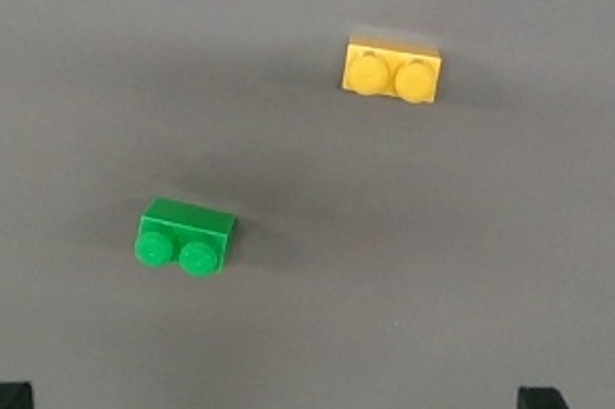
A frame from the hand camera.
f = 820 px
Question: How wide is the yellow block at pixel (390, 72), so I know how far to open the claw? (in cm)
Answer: 3.5

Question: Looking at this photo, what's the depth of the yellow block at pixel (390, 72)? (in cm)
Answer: 54.7

